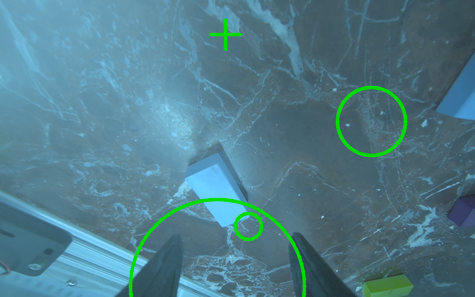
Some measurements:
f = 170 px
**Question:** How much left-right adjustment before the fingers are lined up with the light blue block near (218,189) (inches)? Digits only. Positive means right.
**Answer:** -0.6

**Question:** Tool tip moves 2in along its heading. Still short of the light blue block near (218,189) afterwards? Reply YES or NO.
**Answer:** NO

